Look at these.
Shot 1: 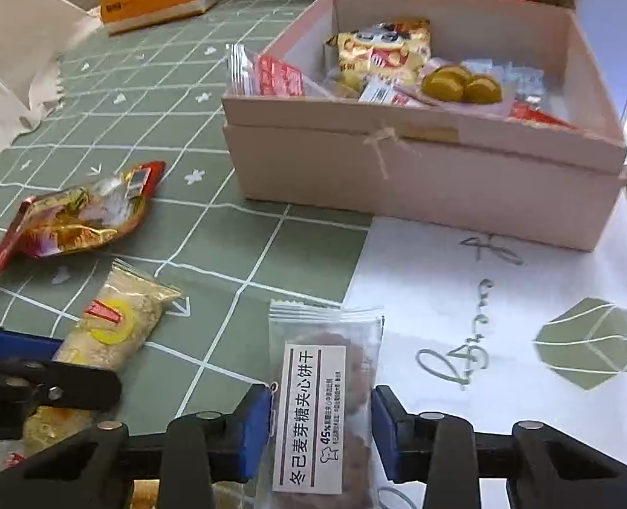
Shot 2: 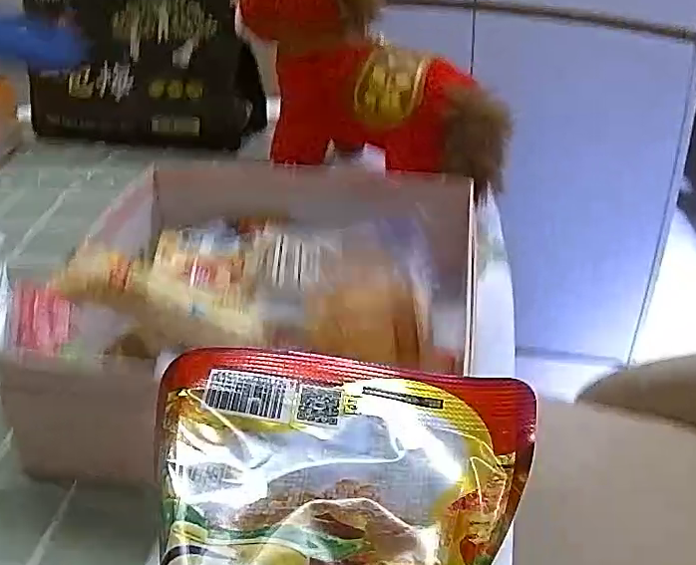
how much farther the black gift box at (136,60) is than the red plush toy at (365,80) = 102 millimeters
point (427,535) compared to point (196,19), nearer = Point (427,535)
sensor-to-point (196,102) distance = 617 millimeters
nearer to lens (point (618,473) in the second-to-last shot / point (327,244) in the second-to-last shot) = Point (618,473) in the second-to-last shot
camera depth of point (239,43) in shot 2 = 593 millimeters
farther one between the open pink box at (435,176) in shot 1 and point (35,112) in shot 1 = Point (35,112) in shot 1
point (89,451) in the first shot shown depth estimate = 77 millimeters
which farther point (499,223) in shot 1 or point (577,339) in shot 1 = Point (499,223) in shot 1
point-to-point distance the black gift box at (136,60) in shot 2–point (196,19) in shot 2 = 70 millimeters
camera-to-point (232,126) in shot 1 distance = 223 millimeters
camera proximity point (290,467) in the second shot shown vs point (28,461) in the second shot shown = Point (290,467) in the second shot shown
